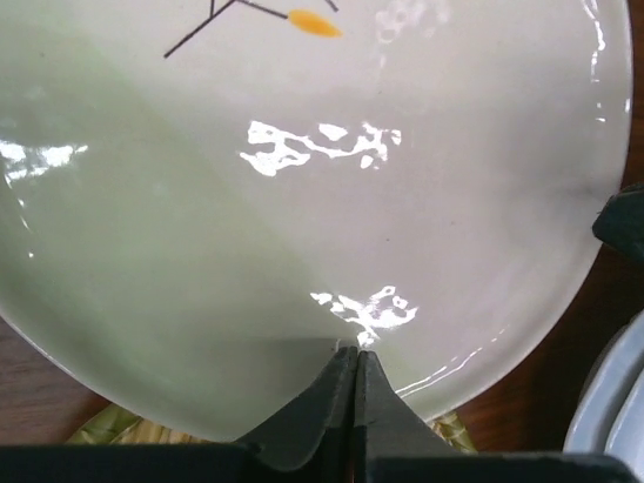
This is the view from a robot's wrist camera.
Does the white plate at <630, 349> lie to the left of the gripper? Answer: No.
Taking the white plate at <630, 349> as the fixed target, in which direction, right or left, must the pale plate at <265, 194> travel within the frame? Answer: right
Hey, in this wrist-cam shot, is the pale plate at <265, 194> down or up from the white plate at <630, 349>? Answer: up
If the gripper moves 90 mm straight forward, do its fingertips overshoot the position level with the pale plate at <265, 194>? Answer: Yes.
